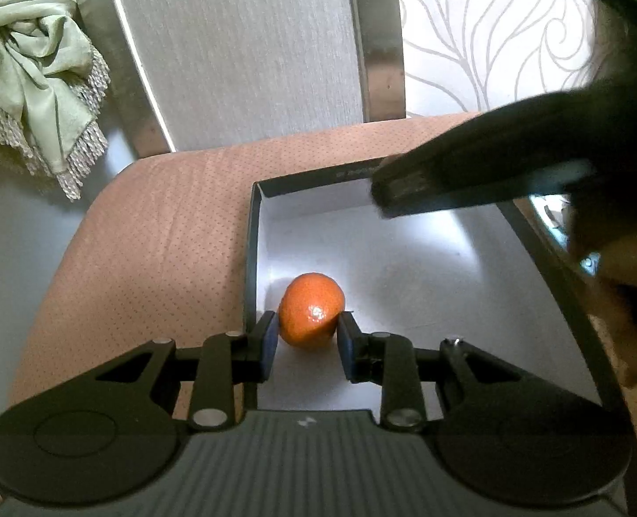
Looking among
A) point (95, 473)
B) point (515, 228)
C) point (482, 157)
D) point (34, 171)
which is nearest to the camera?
point (95, 473)

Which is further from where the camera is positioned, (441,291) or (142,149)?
(142,149)

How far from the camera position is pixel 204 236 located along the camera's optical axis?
0.276 meters

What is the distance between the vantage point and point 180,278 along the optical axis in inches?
9.68

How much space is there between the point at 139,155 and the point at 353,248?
383 mm

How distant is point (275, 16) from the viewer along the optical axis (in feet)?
1.025

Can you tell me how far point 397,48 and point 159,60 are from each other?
304mm

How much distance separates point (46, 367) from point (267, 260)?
0.715ft

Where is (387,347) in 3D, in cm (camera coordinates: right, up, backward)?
(2.1, -2.7, -9.7)

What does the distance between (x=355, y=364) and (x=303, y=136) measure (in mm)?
320

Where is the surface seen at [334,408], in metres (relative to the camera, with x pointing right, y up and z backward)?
(0.009, -0.080, -0.164)

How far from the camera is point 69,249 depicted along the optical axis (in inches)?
11.79

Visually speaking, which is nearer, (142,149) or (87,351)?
(87,351)

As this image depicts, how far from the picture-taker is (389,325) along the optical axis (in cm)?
19.3

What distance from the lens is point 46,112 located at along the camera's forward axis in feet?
0.832

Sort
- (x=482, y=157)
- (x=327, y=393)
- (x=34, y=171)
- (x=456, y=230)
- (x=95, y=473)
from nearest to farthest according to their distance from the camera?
(x=95, y=473)
(x=482, y=157)
(x=327, y=393)
(x=456, y=230)
(x=34, y=171)

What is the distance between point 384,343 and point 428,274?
0.408 ft

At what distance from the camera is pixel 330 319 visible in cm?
15.1

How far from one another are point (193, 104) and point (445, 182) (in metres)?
0.413

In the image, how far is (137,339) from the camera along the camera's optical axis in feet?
0.690

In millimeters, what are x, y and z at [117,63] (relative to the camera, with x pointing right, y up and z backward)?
(-261, 253, -314)

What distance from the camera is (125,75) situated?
32.9 centimetres

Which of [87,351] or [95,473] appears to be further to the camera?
[87,351]
